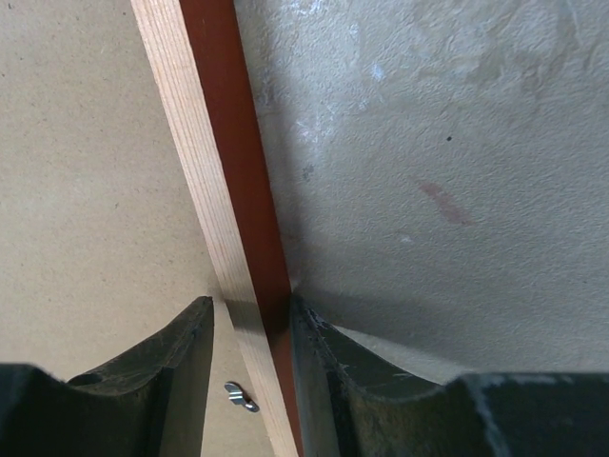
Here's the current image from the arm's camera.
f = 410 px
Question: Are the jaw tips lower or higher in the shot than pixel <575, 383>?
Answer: higher

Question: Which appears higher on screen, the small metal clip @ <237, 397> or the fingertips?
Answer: the fingertips

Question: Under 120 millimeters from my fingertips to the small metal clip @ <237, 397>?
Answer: yes

